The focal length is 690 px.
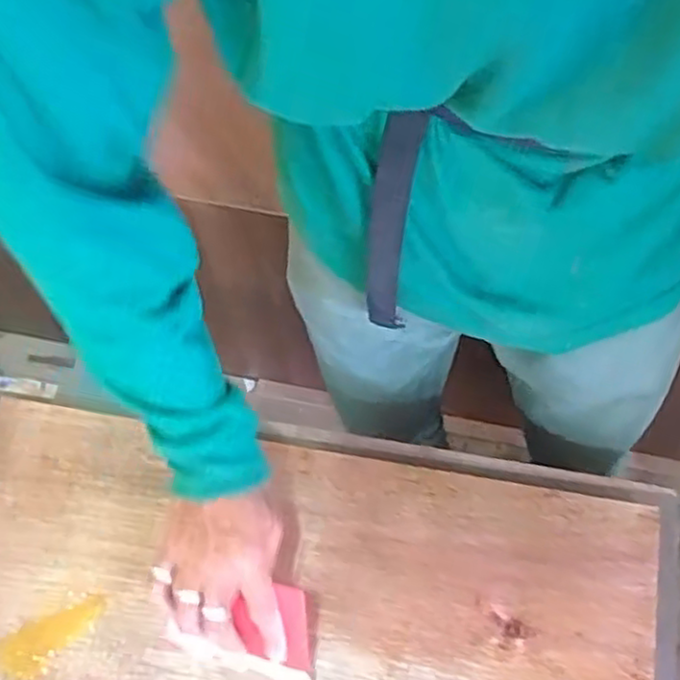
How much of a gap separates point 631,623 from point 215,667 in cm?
34.2

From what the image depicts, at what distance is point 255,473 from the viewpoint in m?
0.489

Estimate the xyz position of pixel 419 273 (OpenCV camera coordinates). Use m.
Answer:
(0.057, -0.043, 0.493)

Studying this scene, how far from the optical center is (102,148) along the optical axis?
363 millimetres

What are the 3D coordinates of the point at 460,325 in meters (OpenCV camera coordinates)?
(0.094, -0.008, 0.529)

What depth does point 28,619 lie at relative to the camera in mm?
560

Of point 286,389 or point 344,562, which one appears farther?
point 286,389

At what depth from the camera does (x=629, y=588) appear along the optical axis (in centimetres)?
53.9

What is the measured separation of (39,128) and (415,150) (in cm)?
19.7

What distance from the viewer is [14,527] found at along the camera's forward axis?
0.597 metres

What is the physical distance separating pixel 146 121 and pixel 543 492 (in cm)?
42.9

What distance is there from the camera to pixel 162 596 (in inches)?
18.66

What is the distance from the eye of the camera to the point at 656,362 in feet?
1.873

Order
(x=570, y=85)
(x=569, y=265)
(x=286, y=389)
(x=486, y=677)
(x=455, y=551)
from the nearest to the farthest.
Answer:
(x=570, y=85) < (x=569, y=265) < (x=486, y=677) < (x=455, y=551) < (x=286, y=389)

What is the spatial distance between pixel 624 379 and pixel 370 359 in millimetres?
230

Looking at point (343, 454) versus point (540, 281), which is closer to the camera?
point (540, 281)

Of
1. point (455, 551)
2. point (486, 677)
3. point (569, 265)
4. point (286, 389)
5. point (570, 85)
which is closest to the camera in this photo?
point (570, 85)

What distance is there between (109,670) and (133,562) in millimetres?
89

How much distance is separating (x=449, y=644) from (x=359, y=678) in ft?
0.255

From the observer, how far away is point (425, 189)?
44.1 cm

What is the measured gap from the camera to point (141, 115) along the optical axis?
36.8cm

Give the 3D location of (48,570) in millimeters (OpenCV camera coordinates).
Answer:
(-244, 197, 581)

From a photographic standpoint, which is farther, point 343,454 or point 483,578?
point 343,454
